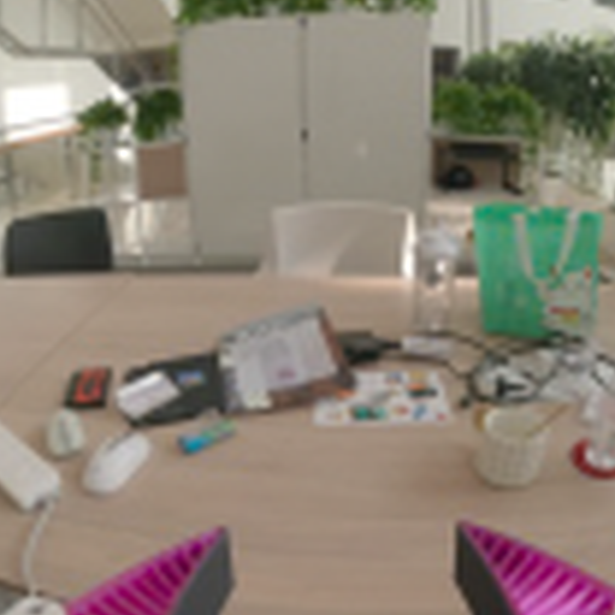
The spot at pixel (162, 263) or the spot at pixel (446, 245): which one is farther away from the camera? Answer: spot at pixel (162, 263)
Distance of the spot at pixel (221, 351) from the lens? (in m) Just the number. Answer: 0.93
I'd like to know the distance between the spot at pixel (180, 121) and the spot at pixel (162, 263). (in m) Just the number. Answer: 0.96
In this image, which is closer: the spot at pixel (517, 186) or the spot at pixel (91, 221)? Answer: spot at pixel (91, 221)
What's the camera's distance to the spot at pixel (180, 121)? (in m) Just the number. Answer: 3.25
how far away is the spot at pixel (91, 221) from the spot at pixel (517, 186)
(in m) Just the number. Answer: 2.90
